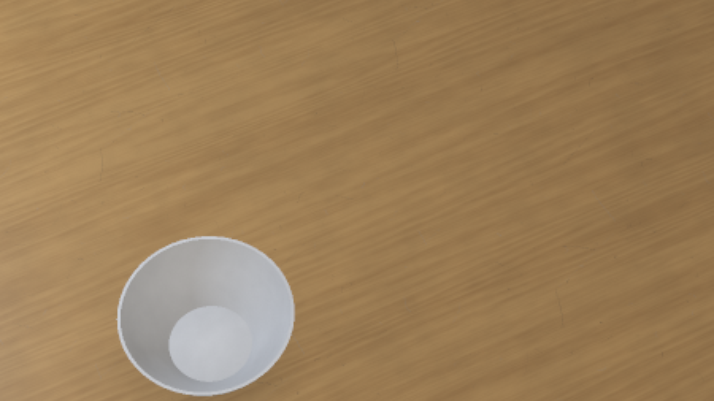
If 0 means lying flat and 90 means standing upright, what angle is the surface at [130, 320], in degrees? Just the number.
63

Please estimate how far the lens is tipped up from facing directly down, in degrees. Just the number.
32

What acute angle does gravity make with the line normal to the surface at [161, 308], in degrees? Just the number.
56

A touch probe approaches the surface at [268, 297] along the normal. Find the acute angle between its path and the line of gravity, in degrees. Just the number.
59

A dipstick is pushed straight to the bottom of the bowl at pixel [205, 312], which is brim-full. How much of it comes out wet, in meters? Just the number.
0.055

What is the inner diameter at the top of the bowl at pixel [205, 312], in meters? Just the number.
0.133

